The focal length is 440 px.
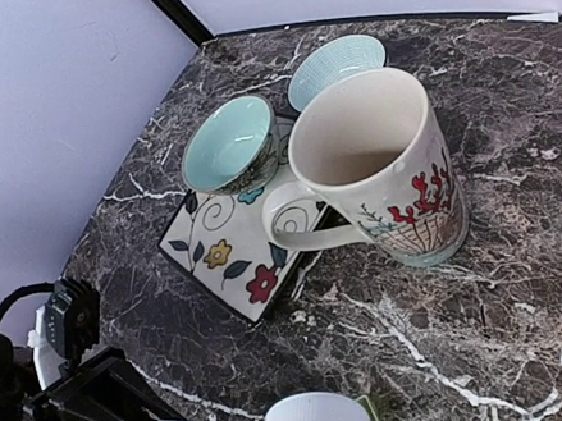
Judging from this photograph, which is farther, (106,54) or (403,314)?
(106,54)

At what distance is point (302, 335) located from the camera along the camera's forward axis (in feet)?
1.21

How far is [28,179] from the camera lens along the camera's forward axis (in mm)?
668

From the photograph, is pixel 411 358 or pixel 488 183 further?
pixel 488 183

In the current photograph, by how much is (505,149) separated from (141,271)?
449mm

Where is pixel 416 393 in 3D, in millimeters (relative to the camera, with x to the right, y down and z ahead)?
(97, 133, 288)

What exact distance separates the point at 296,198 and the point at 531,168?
8.84 inches

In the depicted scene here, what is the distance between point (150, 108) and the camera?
0.81 meters

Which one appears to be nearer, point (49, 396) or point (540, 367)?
point (540, 367)

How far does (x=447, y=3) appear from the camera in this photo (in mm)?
471

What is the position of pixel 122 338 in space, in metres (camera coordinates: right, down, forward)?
(-0.201, 0.159, 0.512)

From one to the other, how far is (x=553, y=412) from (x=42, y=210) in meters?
0.77

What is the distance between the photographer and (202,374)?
0.41 m

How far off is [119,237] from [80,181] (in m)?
0.19

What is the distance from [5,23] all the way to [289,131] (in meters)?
0.53

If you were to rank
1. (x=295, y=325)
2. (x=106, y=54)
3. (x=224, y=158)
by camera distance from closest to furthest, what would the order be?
(x=295, y=325)
(x=224, y=158)
(x=106, y=54)

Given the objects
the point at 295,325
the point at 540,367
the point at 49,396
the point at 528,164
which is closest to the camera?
the point at 540,367

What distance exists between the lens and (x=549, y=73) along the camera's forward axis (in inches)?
13.52

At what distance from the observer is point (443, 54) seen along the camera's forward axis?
432mm

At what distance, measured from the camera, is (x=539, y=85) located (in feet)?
1.13

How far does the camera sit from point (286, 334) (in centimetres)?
37.9

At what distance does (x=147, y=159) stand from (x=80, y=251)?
193 millimetres

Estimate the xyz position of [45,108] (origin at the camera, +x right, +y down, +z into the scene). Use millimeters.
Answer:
(-405, -175, 667)
